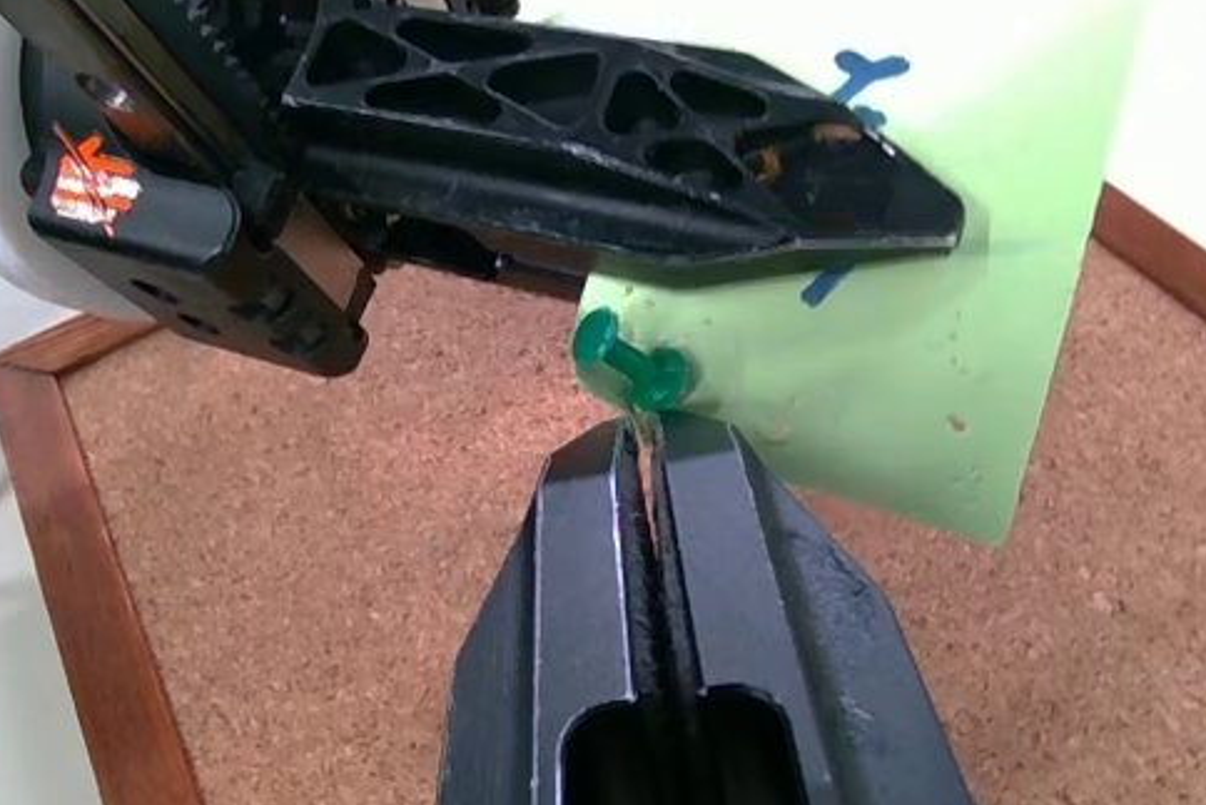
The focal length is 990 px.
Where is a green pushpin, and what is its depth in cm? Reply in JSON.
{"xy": [661, 375], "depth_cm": 11.4}
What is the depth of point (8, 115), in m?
0.116
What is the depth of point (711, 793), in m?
0.063
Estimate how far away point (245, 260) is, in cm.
11.1
